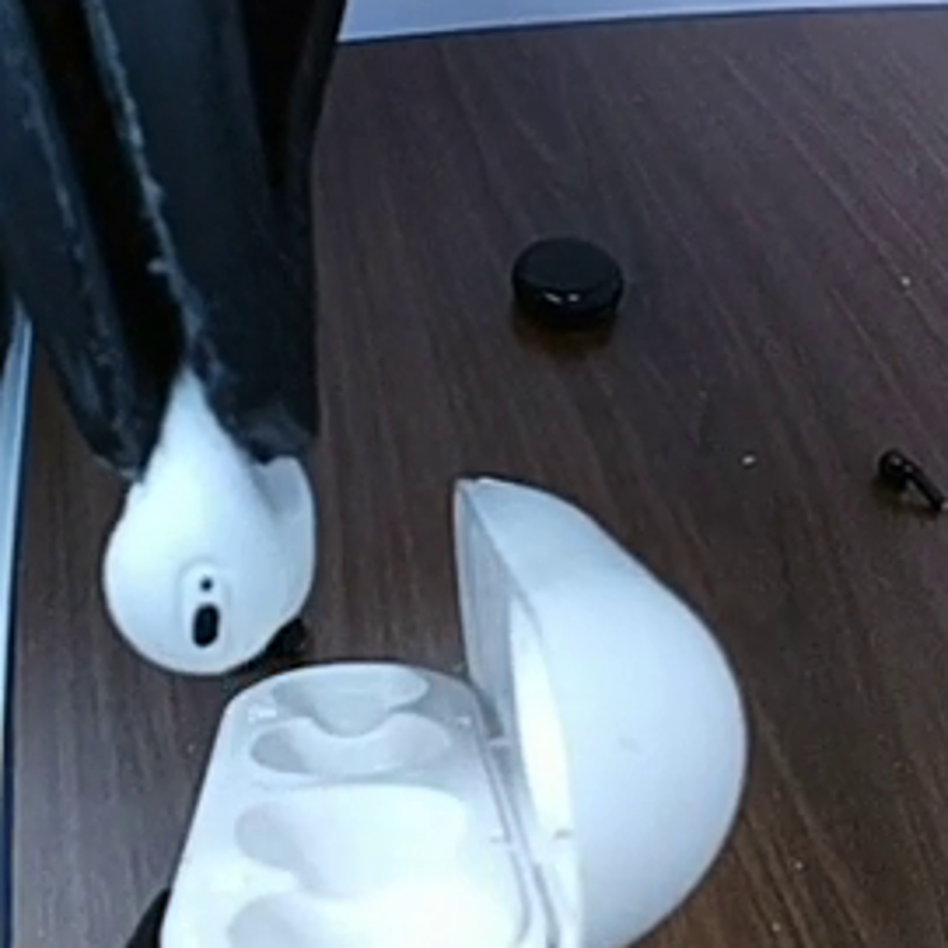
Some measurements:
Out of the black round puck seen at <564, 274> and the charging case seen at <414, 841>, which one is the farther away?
the black round puck

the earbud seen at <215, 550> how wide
1.3 centimetres

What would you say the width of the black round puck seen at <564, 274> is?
4.8 centimetres

